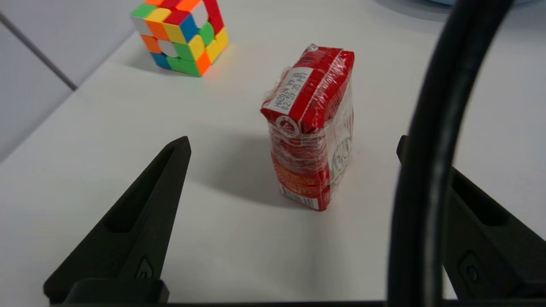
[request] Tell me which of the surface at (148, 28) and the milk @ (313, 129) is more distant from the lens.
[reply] the surface at (148, 28)
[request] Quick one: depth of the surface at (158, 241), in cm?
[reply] 8 cm
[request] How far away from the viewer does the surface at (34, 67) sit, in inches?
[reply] 10 in
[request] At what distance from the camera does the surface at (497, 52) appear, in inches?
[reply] 9 in
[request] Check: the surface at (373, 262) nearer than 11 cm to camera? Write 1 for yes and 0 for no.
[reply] 0
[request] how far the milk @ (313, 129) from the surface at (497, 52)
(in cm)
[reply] 22 cm
